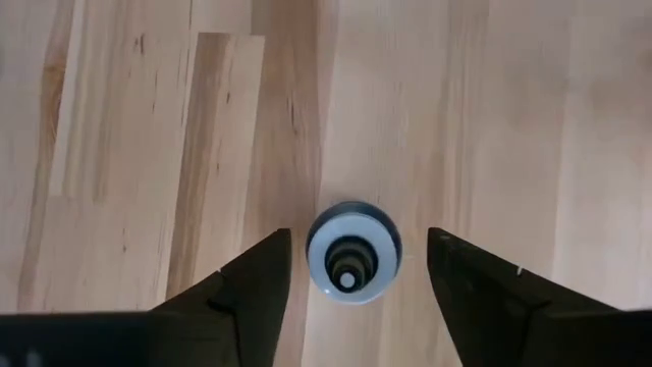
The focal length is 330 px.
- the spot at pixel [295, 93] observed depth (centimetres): 20.0
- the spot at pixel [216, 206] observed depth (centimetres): 20.1
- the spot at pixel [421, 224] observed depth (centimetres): 19.0
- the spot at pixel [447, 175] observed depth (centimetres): 19.0
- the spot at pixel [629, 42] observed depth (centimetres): 18.5
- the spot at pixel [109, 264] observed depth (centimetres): 20.5
